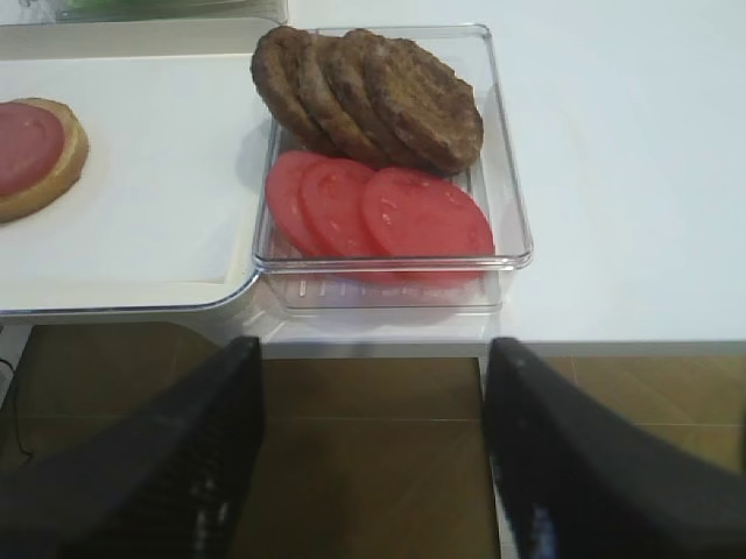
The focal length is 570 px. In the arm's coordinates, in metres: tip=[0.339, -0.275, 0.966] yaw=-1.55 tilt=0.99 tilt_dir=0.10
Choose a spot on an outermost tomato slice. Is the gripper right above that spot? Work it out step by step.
Outermost tomato slice: at (291, 165)
Spot straight below the gripper: (411, 517)
Offset right in the picture ≈ -0.055 m
Offset up in the picture ≈ 0.160 m
Picture right, in the arm's axes = (cos(yaw), sin(yaw)) = (cos(-1.55), sin(-1.55)) = (0.021, -1.000)
Picture up, in the arm's axes = (-sin(yaw), cos(yaw)) = (1.000, 0.021)
Move = offset right × picture right + offset up × picture up = -0.055 × (0.021, -1.000) + 0.160 × (1.000, 0.021) = (0.159, 0.058) m
Goal = tip + move = (0.339, -0.275) + (0.159, 0.058) = (0.498, -0.217) m
Distance to move = √(0.159² + 0.058²) = 0.169 m
Lined up (within 0.02 m)? 0.169 ≥ 0.02, so no
